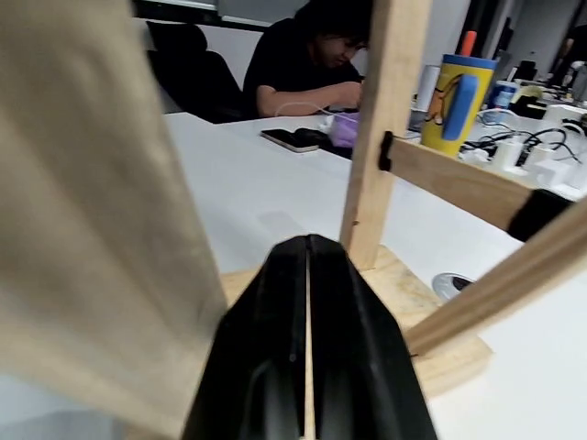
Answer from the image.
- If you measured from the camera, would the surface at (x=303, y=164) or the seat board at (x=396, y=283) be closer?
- Going with the seat board at (x=396, y=283).
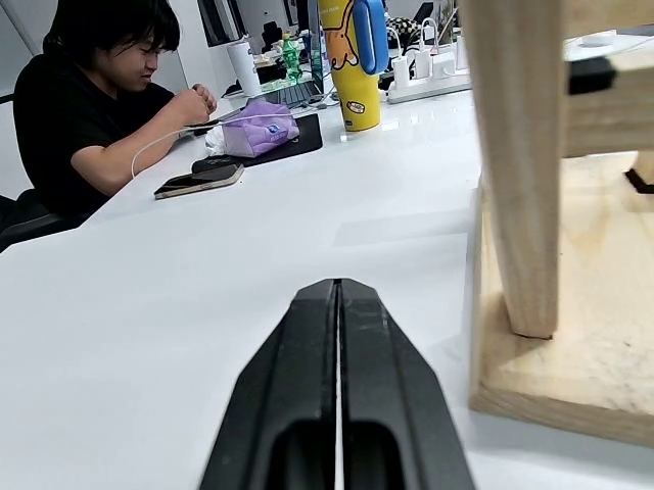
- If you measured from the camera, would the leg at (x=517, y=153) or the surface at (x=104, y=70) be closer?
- Going with the leg at (x=517, y=153).
